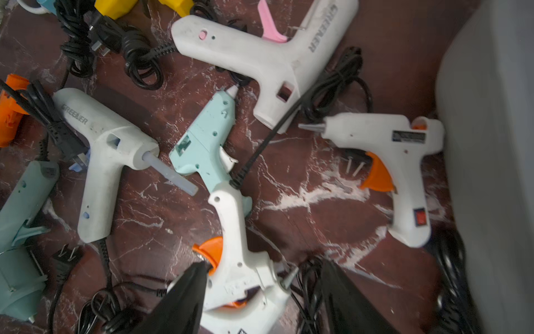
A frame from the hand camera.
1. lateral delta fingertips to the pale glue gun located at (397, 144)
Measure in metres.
0.119 metres right.
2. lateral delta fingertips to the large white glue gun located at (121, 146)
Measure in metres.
0.157 metres left.
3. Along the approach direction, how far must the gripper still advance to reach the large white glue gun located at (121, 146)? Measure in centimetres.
~12.9 centimetres.
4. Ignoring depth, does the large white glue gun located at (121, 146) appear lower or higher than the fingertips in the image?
Higher.
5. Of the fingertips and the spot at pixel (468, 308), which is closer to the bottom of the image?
The spot at pixel (468, 308).
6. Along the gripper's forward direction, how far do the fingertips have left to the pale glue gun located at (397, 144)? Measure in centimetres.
~9.4 centimetres.
